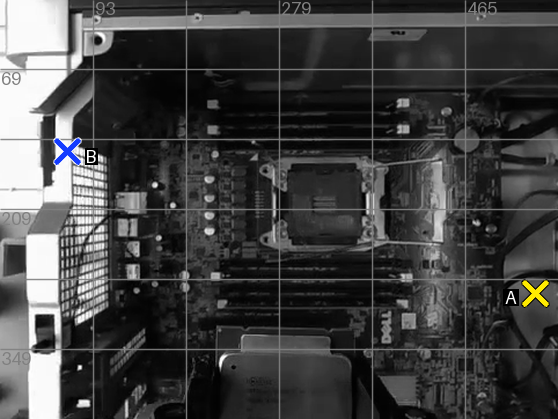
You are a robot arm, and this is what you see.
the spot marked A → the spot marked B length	37.1 centimetres.
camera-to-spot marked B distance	23.5 centimetres.
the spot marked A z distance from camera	38.7 centimetres.
